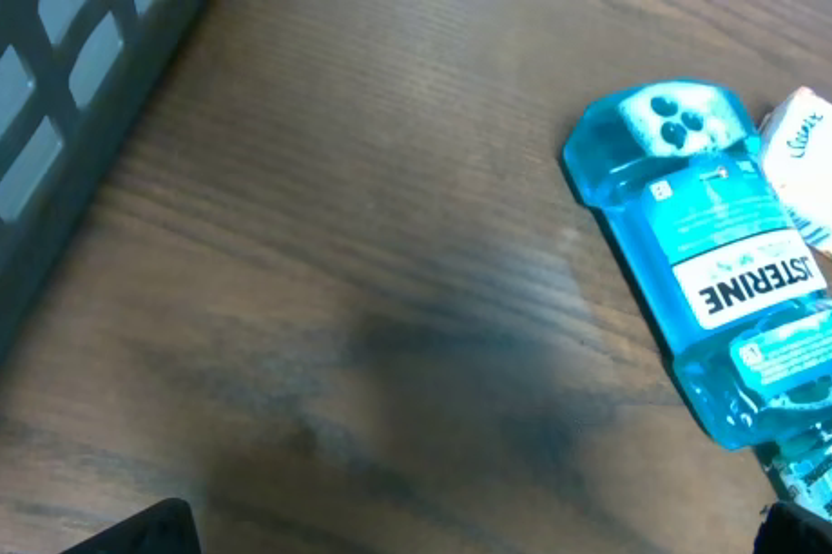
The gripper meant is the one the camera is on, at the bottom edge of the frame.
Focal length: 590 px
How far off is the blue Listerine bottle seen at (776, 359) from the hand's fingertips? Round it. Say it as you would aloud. Fourteen centimetres
